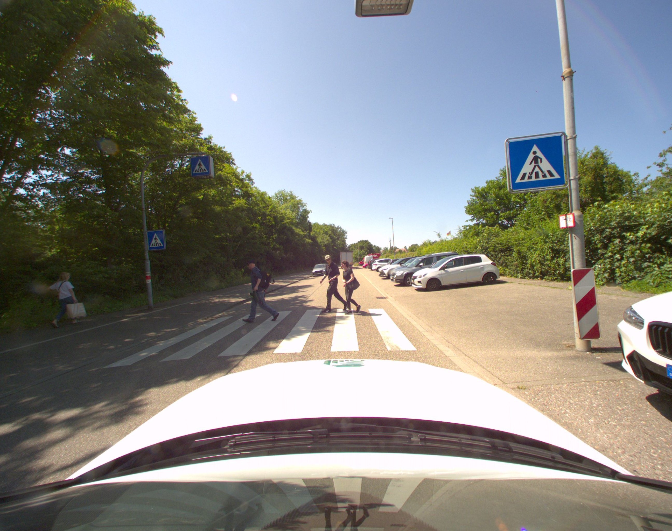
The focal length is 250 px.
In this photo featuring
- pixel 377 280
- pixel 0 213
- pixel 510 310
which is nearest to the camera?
pixel 510 310

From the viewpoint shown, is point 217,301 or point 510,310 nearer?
point 510,310

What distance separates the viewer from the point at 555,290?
8300 millimetres

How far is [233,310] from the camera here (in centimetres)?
986

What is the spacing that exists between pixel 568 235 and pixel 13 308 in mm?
19975

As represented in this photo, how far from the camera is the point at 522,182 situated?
3.78 metres

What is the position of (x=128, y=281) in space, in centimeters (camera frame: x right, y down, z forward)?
(-1011, 85, 1197)

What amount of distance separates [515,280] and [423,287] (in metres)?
4.02

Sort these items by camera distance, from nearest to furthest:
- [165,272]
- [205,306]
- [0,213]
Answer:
1. [0,213]
2. [205,306]
3. [165,272]

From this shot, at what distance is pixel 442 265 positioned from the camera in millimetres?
11476

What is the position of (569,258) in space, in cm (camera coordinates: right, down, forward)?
(856, -20, 942)

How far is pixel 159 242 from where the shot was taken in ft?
33.0

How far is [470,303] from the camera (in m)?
7.82

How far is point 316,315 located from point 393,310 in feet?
8.17

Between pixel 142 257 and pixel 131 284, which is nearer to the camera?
pixel 131 284

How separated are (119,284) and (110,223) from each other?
2675mm

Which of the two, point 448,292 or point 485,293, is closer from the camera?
point 485,293

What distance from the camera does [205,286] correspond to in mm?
17014

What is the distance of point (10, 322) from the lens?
24.6ft

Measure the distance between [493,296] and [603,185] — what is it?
34.0 ft

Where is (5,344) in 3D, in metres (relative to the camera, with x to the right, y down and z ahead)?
(-7.86, 1.86, 5.90)

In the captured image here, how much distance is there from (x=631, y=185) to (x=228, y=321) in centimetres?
2068

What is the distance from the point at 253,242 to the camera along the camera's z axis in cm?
2805
